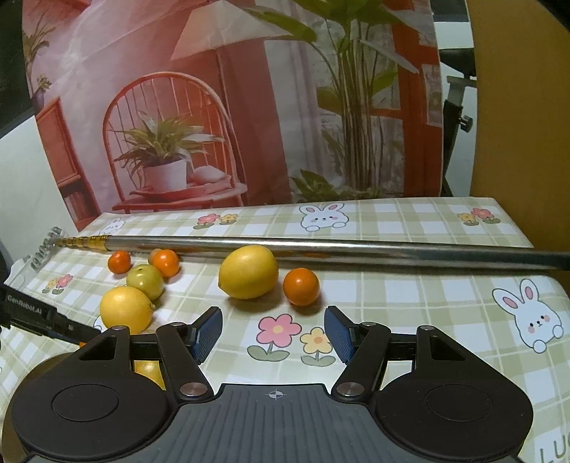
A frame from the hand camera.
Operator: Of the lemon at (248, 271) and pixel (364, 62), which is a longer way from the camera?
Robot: Pixel (364, 62)
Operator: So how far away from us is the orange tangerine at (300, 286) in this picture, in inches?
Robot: 9.8 inches
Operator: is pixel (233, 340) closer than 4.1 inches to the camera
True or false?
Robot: False
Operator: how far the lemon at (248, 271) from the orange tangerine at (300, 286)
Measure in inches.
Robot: 2.1 inches
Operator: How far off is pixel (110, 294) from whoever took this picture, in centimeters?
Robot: 24.6 centimeters
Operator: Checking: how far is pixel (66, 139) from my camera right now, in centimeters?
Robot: 63.6 centimeters
